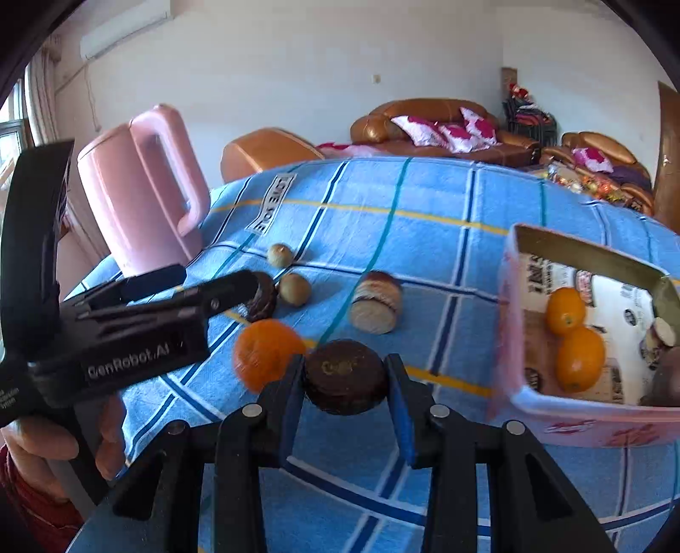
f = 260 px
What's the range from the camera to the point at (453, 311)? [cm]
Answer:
17.8 cm
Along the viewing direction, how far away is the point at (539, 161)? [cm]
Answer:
209.9 cm
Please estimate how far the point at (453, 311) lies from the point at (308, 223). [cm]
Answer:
18.0 cm
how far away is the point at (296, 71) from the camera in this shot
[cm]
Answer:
158.8 cm
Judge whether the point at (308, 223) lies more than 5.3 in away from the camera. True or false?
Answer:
True
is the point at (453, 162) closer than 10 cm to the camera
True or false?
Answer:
False
